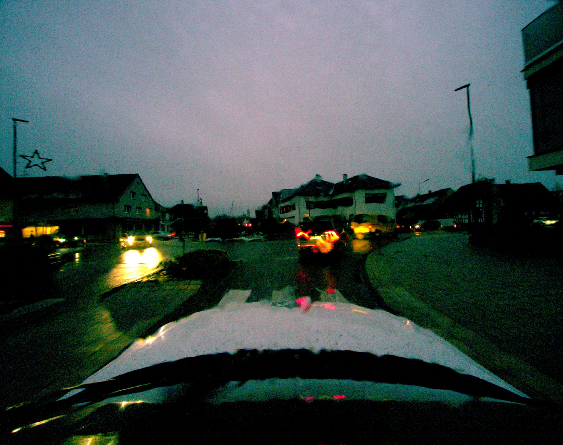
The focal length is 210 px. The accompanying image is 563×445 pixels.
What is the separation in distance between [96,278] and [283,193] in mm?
46345

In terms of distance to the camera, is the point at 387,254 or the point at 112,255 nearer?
the point at 387,254

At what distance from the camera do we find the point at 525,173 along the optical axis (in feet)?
24.6

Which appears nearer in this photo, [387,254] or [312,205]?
[387,254]

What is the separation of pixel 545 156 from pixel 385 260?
624 cm

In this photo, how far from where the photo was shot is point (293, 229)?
22.4m

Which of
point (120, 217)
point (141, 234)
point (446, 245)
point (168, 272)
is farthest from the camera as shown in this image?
point (120, 217)

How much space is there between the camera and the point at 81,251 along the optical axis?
28.0 metres

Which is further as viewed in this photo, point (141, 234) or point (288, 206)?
point (288, 206)

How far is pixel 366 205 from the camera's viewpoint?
36622mm

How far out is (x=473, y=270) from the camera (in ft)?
16.9

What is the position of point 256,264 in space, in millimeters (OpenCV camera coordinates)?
(-1057, 1571, 7801)

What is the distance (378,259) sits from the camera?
23.9 ft

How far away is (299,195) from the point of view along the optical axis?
42.2m

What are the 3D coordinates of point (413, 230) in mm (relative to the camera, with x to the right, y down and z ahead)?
(17822, 1238, 29315)

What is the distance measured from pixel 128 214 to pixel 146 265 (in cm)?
3777

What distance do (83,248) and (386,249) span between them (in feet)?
121

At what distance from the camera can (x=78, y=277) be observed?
6736 millimetres

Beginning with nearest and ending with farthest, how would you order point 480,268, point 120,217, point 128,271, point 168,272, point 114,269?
1. point 480,268
2. point 168,272
3. point 128,271
4. point 114,269
5. point 120,217

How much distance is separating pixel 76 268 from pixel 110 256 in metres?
4.25

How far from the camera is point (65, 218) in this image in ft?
116

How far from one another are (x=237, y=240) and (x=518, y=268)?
15.3 metres

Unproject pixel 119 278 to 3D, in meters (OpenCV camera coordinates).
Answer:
(-4.94, 1.70, 6.29)
